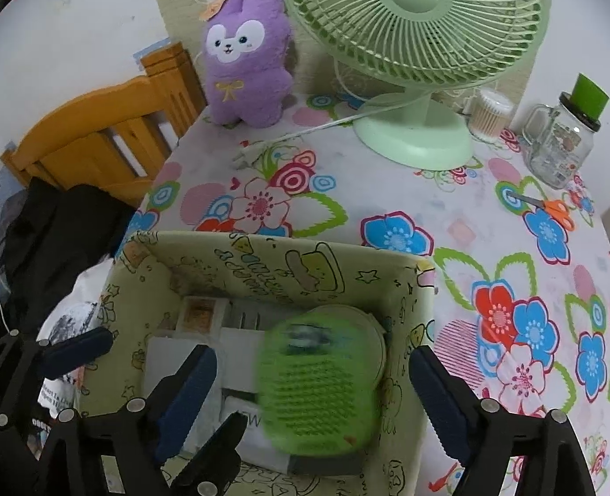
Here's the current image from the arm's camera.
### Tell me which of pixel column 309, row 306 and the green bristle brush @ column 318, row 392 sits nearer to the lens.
The green bristle brush @ column 318, row 392 is closer to the camera.

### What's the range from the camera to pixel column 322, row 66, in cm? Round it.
Depth: 37 cm.

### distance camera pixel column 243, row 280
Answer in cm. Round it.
I'd say 18 cm.

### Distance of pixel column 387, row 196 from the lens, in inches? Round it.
About 11 in from the camera.

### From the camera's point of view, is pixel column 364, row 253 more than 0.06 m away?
Yes.

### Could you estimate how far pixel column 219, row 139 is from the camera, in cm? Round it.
Looks like 37 cm.

